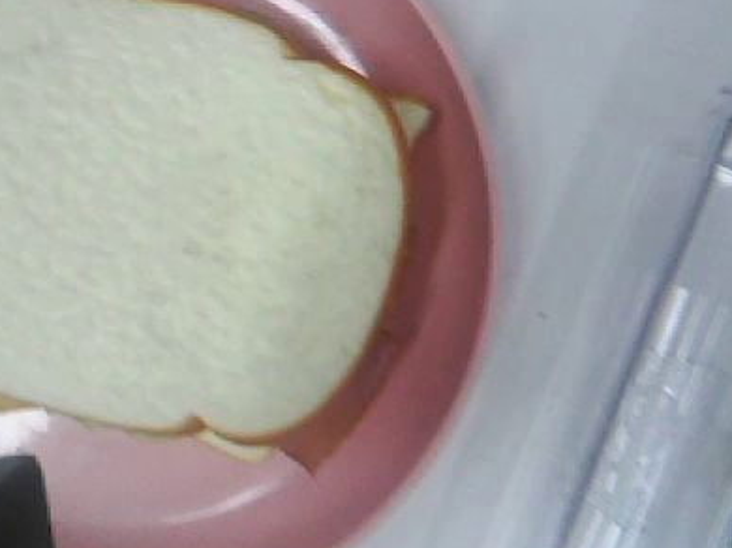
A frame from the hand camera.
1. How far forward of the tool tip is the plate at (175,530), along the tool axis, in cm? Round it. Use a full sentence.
The remaining forward travel before the fingers are even with the plate is 12 cm.
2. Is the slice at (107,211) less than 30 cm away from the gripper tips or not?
Yes.
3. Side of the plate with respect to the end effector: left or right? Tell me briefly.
The plate lies to the gripper's left.
